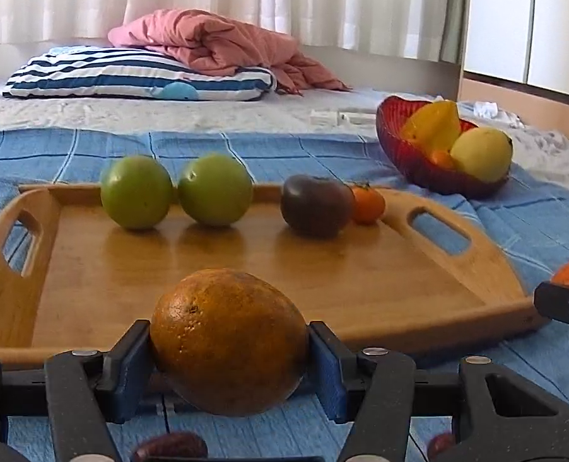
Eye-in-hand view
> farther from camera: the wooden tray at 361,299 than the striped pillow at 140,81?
No
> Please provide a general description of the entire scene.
A dark gripper holds a round, orange-brown fruit in front of a wooden tray on which several other fruits rest. A red bowl containing more fruit stands behind the tray on a blue cloth. A striped pillow, a pink blanket and pale curtains are visible in the background.
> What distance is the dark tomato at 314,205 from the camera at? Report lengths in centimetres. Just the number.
37.6
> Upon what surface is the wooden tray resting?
The tray is resting on a blue cloth with a pattern of pale lines.
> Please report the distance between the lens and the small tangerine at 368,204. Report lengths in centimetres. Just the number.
42.8
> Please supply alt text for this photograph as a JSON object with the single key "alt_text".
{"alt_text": "A gripper holding an orange-brown fruit in front of a wooden tray of fruit on a blue cloth"}
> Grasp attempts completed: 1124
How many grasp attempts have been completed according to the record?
According to the record, 1124 grasp attempts have been completed.
